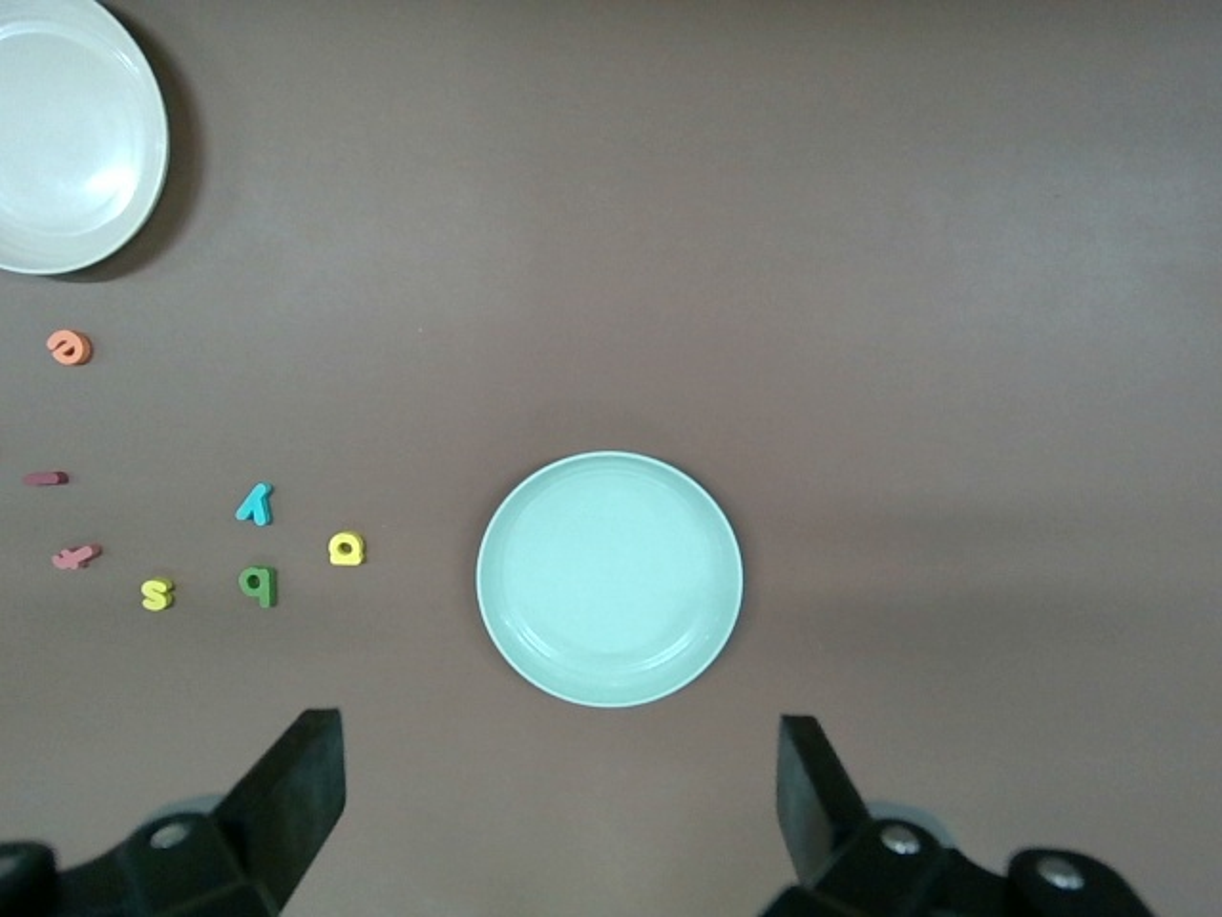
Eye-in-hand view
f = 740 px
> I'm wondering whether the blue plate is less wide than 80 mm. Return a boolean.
False
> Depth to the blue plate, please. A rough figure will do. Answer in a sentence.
The image puts the blue plate at a depth of 572 mm.
